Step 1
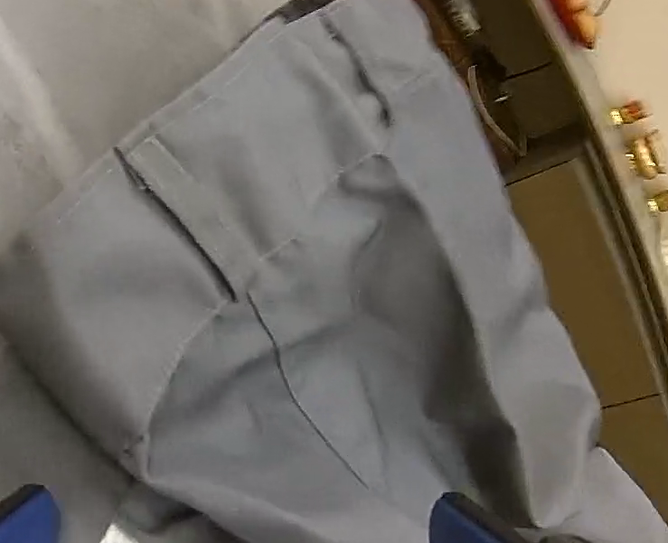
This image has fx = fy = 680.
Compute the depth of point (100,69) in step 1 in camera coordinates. 22.4 centimetres
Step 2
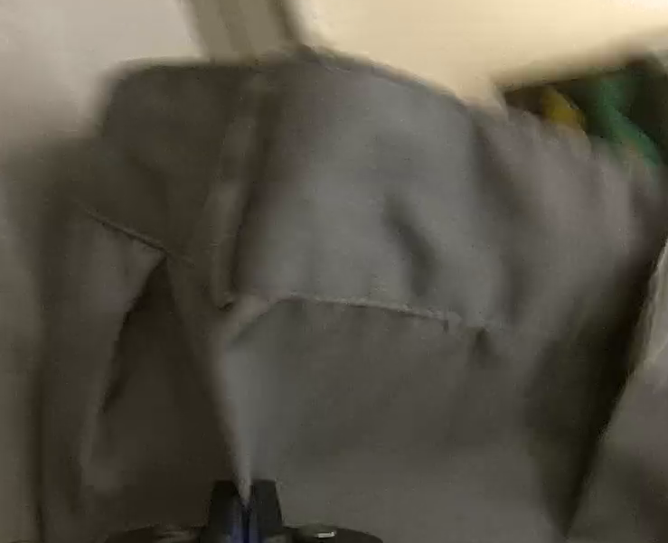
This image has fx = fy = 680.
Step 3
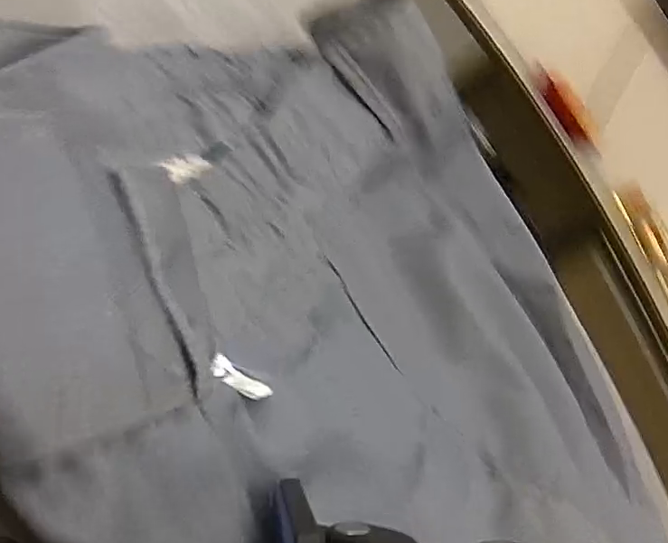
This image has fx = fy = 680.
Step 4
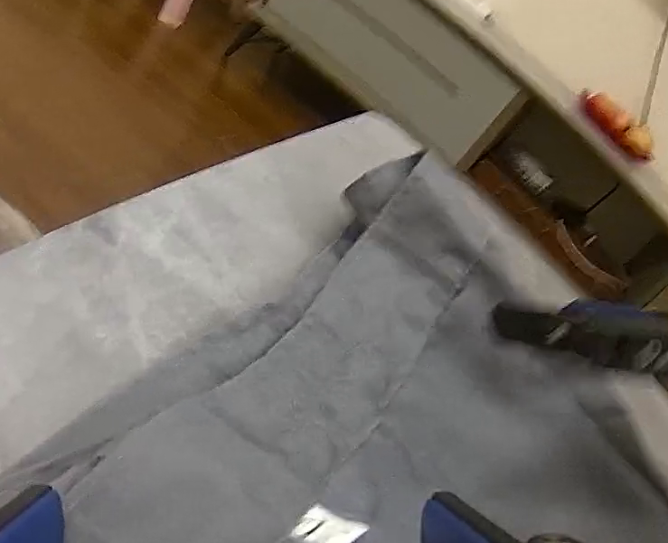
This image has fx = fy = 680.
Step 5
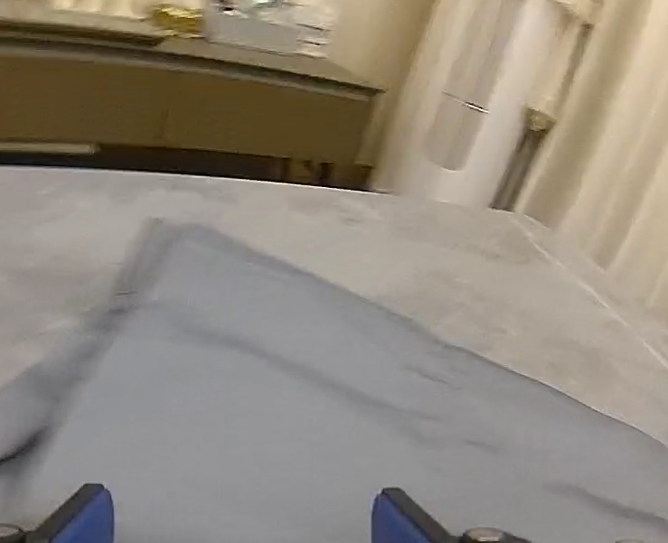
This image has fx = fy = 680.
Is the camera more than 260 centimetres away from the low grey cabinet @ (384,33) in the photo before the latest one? No
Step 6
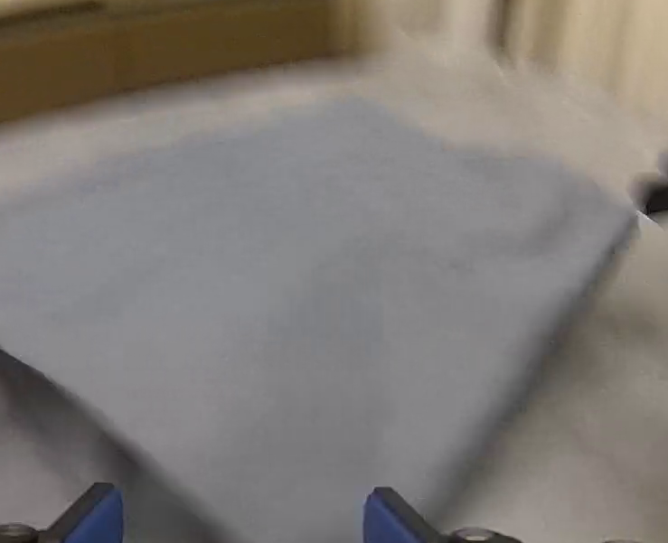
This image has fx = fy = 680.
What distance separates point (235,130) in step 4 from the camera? 142.3 centimetres
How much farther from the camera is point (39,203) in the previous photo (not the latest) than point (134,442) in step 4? 25.6 centimetres
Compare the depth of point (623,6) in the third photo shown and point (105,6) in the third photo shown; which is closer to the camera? Point (105,6) in the third photo shown
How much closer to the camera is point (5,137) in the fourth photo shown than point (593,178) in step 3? 57.0 centimetres
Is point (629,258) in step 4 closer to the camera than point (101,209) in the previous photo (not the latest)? No
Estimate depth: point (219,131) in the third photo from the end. 137.5 centimetres
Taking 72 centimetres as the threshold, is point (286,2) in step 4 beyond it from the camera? Yes
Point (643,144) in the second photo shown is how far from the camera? 156.8 centimetres
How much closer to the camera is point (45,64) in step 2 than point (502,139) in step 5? 176.7 centimetres
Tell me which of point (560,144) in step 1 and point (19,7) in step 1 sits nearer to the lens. Point (19,7) in step 1
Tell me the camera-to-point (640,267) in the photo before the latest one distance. 181.8 centimetres
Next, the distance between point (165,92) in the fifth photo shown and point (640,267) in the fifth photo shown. 137.5 centimetres
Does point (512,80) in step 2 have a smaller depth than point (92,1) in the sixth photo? No
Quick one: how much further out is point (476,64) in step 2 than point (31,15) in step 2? 141.0 centimetres
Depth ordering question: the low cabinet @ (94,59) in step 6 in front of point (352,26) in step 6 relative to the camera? Yes
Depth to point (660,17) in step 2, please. 159.3 centimetres
